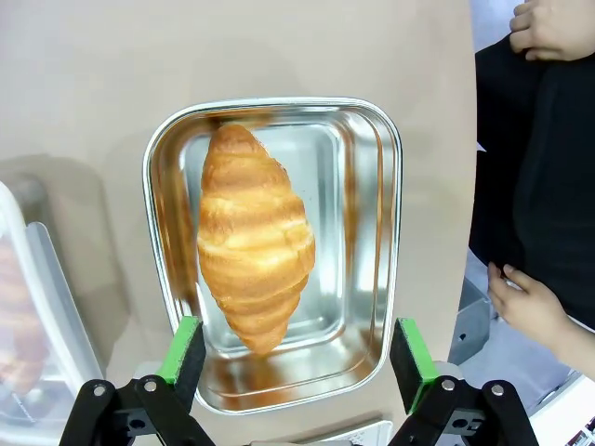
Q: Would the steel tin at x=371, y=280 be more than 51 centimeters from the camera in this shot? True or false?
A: False
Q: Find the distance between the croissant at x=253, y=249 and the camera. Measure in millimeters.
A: 171 millimeters
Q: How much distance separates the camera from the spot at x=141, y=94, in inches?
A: 6.8 inches
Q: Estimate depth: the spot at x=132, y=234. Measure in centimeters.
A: 19.6 centimeters
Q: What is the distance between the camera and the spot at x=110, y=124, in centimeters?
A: 17.2 centimeters
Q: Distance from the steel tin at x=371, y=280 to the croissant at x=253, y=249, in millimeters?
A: 80 millimeters
